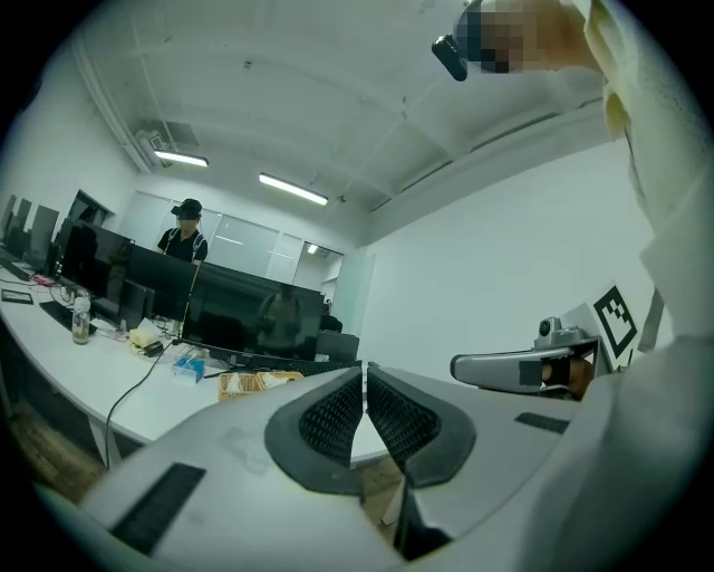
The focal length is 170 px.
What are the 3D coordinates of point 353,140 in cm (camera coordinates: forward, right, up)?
(204.4, -9.2, 215.4)

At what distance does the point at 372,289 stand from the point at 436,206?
59.87 inches

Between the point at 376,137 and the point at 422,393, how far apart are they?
2.86 m

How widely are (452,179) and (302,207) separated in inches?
105.34

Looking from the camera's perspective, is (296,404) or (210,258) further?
(210,258)

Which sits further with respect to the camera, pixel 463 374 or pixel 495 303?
pixel 495 303

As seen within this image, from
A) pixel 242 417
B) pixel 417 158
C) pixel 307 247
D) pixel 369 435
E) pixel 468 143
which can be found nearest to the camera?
pixel 242 417

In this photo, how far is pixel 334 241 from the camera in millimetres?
3362

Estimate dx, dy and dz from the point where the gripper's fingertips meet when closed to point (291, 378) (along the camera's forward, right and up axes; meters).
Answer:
(0.461, -0.267, -0.304)

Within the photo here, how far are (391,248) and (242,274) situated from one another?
2140 mm

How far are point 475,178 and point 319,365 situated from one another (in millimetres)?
2373

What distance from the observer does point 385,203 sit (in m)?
3.30

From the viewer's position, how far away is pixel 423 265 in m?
1.84

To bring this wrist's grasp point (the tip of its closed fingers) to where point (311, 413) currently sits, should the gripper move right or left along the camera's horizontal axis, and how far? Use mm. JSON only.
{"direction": "left", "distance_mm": 29}

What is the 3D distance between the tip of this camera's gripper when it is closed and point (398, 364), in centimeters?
183.6

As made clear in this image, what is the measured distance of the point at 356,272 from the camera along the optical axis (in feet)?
9.97

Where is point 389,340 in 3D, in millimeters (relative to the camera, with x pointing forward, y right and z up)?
(1933, 365, -660)

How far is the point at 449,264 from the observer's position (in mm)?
1553

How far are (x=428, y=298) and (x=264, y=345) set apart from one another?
1507 millimetres

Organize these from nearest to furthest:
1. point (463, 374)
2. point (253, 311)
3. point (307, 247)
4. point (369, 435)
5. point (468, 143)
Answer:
point (463, 374)
point (369, 435)
point (253, 311)
point (468, 143)
point (307, 247)

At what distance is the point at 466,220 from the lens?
148.4 centimetres

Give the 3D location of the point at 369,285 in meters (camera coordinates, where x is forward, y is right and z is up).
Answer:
(2.702, 0.170, -0.008)

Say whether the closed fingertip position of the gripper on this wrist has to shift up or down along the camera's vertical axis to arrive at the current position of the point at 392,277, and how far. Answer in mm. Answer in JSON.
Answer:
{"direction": "up", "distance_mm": 154}

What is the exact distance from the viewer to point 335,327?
6.851 feet

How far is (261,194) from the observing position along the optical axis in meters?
2.73

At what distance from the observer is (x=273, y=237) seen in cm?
286.6

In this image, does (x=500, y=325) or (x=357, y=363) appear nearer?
(x=357, y=363)
